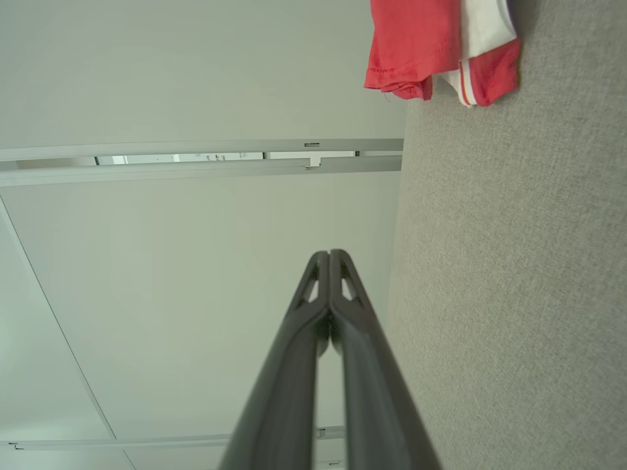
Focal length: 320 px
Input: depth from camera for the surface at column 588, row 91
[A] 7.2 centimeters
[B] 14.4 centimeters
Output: [B] 14.4 centimeters
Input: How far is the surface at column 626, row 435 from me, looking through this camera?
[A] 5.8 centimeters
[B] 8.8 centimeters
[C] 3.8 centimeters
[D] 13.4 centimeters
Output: [D] 13.4 centimeters
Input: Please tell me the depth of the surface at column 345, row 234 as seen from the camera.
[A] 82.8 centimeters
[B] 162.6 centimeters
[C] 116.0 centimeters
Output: [A] 82.8 centimeters
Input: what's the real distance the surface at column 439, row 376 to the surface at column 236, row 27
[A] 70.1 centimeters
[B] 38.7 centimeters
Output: [A] 70.1 centimeters
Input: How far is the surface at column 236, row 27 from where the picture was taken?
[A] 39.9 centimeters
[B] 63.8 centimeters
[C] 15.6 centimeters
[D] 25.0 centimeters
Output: [B] 63.8 centimeters
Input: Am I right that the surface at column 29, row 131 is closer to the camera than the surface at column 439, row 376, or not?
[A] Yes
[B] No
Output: [B] No
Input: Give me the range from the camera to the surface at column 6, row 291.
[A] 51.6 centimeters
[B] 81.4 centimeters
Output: [B] 81.4 centimeters
